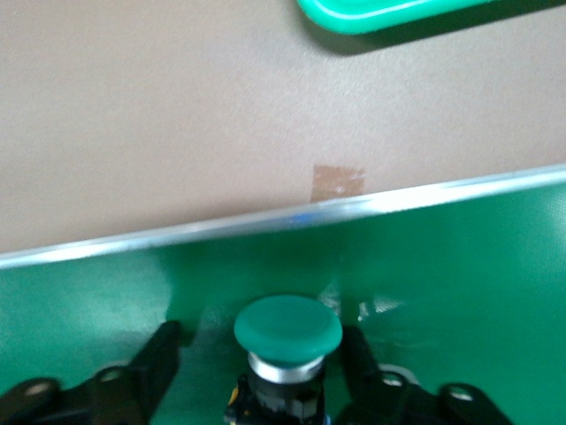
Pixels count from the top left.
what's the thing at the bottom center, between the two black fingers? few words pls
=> a green push button
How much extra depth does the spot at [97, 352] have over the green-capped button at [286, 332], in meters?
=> Looks like 0.027 m.
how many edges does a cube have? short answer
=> 12 edges
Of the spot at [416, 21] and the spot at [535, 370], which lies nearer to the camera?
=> The spot at [535, 370] is nearer.
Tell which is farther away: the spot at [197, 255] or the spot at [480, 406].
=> The more distant is the spot at [197, 255].
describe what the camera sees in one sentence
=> A round green-capped button sits between two black gripper fingers over a shiny green surface with a silvery edge, with a beige surface beyond it holding a piece of brown tape and part of a bright green object.
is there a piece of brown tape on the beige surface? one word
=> Yes
